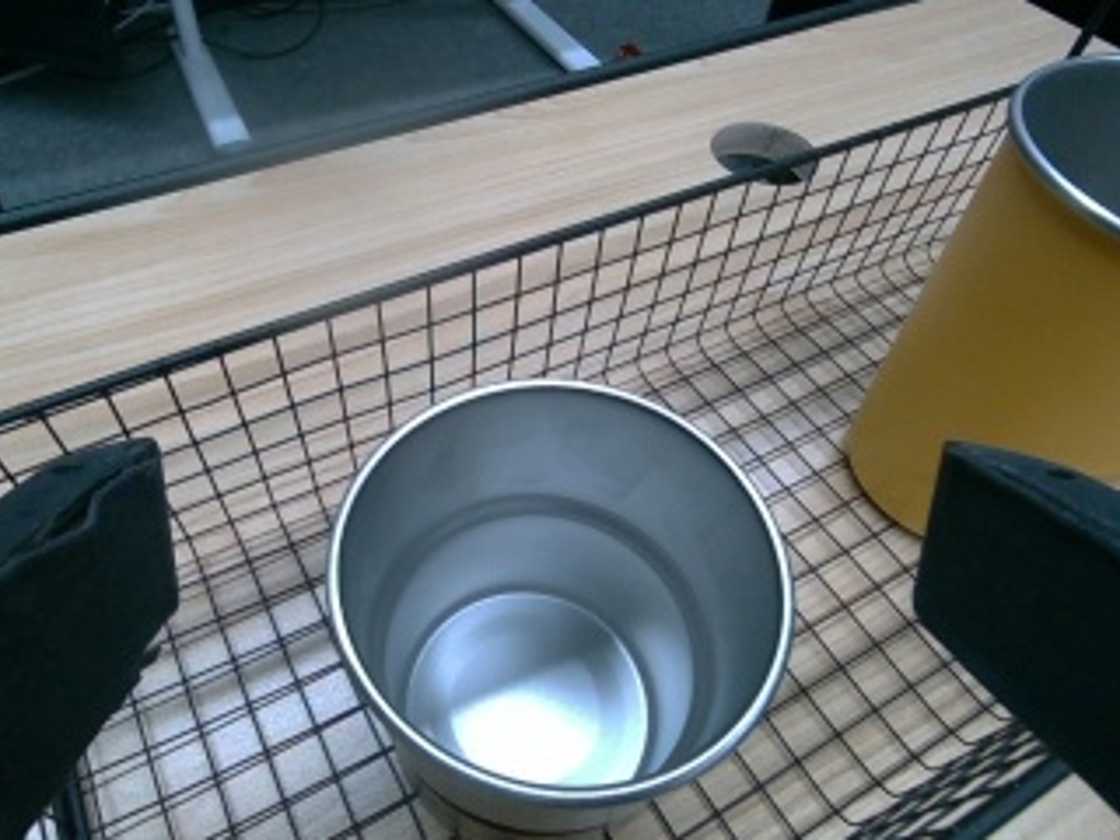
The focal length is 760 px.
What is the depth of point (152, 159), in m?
1.370
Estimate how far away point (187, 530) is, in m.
0.224
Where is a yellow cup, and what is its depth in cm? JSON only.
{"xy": [1044, 362], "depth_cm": 16.4}
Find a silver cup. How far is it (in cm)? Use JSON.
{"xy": [561, 586], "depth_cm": 20.9}
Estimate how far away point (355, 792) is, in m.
0.183
